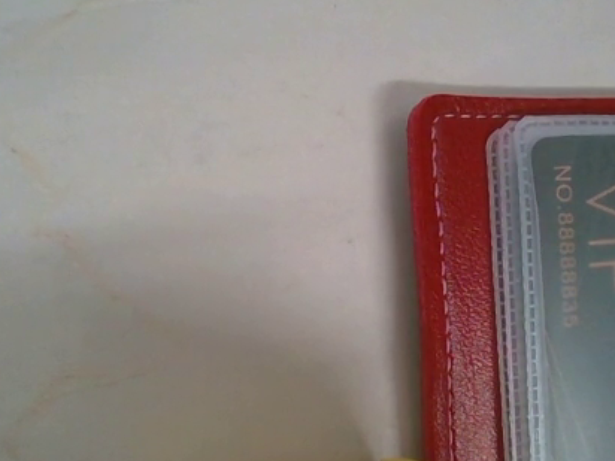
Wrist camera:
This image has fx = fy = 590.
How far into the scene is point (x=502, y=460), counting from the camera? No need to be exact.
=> 9 cm
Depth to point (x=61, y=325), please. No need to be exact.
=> 8 cm
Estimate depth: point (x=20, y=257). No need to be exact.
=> 8 cm
